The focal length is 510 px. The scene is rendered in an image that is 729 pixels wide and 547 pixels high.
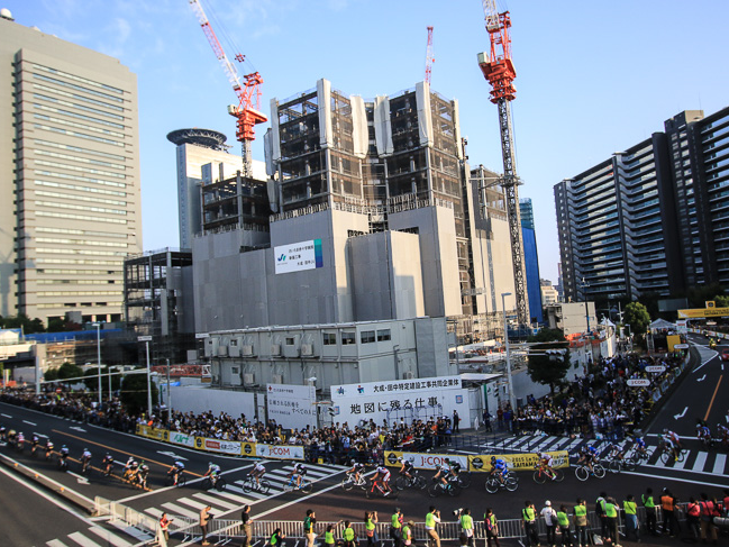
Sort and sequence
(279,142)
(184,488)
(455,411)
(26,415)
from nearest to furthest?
(184,488)
(455,411)
(26,415)
(279,142)

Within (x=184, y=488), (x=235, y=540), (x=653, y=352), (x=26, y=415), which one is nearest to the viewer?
(x=235, y=540)

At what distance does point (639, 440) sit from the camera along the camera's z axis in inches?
856

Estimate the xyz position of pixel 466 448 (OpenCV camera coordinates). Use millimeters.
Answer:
(5324, 9111, 26176)

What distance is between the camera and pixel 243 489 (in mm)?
21995

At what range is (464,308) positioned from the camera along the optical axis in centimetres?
7420

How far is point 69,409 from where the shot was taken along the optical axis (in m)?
42.4

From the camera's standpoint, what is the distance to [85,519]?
19136mm

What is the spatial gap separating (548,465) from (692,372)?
34126 mm

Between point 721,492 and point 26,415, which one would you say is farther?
point 26,415

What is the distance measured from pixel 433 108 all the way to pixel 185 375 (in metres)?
49.8

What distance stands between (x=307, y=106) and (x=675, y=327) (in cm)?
5745

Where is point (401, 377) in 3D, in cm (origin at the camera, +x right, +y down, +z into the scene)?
(267, 749, 3623)

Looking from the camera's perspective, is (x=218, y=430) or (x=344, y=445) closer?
(x=344, y=445)

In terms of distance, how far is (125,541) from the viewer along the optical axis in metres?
17.0

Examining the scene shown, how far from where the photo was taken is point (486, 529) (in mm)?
14617

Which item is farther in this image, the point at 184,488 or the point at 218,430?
the point at 218,430

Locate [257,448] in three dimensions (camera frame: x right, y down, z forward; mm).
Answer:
(-5786, 9506, 27555)

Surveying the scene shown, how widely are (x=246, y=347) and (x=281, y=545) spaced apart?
25.5 meters

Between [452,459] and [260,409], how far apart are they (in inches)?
670

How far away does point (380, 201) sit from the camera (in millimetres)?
75089

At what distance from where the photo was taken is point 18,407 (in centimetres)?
4922

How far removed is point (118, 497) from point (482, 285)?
63665 mm
